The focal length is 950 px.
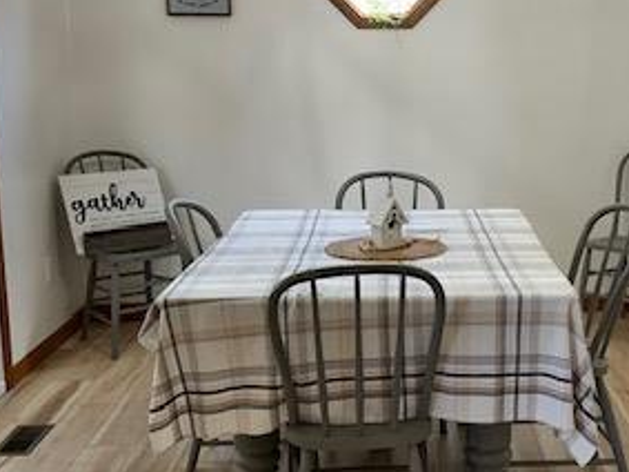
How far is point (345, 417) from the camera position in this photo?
2.43 metres

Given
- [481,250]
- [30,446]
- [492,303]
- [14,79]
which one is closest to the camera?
[492,303]

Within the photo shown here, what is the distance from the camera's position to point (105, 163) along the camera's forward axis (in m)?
4.86

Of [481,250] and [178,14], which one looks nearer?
[481,250]

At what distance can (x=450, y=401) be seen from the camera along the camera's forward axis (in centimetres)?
240

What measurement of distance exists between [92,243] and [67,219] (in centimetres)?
19

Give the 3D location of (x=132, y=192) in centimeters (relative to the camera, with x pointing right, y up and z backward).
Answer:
(-88, 21, -471)

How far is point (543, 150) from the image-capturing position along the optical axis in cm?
477

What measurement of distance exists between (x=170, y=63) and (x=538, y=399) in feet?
9.95

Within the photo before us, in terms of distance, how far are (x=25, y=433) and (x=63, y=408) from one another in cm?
25

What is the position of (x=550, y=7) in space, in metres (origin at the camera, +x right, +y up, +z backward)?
(1.18, 1.14, -4.64)

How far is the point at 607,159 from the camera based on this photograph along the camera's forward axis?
15.6 ft

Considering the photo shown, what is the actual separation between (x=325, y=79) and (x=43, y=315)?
69.2 inches

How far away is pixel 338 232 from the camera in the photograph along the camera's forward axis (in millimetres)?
3223

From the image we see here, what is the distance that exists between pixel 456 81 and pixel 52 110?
1971 millimetres

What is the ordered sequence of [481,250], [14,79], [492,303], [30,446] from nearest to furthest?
1. [492,303]
2. [481,250]
3. [30,446]
4. [14,79]

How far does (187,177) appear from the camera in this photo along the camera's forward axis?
490cm

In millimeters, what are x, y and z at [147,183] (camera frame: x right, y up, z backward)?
(-816, 260, -4766)

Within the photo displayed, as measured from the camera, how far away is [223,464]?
326 centimetres

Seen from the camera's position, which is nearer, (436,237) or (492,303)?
(492,303)

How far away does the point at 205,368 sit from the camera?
95.9 inches

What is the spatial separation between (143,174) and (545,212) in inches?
80.6

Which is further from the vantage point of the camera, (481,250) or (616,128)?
(616,128)
